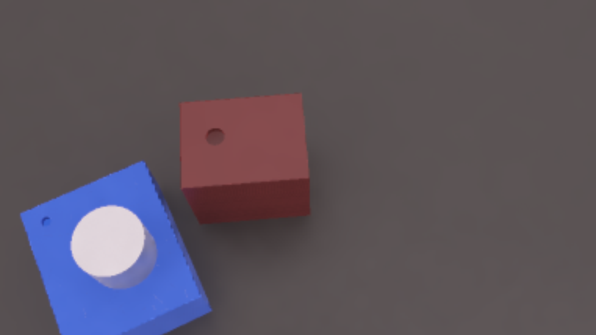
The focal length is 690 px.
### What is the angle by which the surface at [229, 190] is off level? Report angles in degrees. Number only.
88

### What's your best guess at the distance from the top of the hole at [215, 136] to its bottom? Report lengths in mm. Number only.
3

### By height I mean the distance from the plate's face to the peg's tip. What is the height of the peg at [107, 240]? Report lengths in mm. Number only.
27

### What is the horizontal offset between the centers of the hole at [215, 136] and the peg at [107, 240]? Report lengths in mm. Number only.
71

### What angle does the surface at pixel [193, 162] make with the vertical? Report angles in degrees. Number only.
90

